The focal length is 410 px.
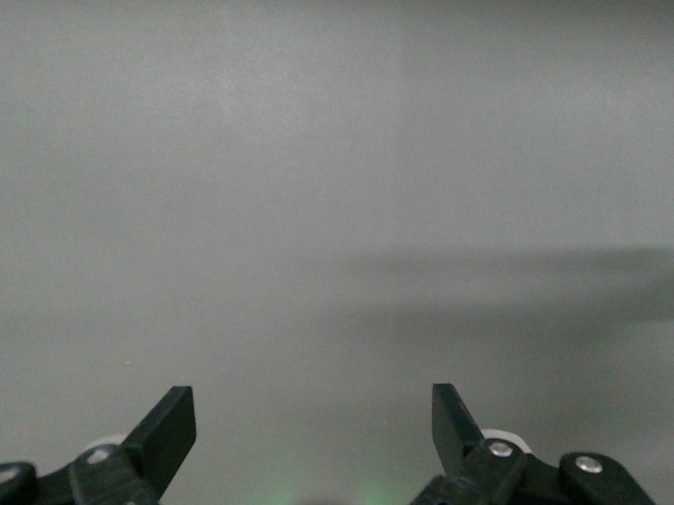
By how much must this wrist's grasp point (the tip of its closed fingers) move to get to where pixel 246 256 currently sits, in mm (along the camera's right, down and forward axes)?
(-116, -63, 387)

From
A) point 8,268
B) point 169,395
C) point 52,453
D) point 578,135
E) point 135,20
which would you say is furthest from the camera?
point 52,453

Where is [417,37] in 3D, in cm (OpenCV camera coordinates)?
(9.3, -26.4, 48.7)

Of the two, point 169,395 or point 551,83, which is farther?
point 551,83

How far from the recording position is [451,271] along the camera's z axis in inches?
21.92

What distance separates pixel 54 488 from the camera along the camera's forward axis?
10.1 centimetres

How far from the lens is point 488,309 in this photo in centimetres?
57.0

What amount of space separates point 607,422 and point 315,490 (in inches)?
18.13

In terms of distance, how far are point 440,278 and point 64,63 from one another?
0.547 metres

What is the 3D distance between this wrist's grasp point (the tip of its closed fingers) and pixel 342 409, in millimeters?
473

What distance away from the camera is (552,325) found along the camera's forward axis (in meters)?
0.575

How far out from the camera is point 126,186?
0.529m

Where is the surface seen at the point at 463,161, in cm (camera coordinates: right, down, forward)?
(15.8, -12.2, 52.1)

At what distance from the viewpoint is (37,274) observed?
0.557 m

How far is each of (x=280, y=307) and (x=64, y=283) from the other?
0.300m

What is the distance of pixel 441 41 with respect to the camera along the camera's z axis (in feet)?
1.600

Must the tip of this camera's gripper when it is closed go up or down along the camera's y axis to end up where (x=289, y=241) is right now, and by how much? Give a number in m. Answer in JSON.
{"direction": "up", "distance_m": 0.083}

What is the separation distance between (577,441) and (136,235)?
2.342ft

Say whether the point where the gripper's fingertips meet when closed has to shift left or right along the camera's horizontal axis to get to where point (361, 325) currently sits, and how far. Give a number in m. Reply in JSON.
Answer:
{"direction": "right", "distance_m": 0.040}

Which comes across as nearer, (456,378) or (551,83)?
(551,83)

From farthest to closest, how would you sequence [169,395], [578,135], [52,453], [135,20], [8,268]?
[52,453] → [8,268] → [578,135] → [135,20] → [169,395]

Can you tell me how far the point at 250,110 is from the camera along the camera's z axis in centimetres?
50.7

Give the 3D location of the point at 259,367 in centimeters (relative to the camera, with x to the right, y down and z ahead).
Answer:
(-11.7, 16.1, 59.1)

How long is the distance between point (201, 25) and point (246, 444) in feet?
1.908

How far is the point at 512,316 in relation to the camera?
22.52 inches

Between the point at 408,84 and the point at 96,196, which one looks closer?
the point at 408,84

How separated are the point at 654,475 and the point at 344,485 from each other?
48.4 cm
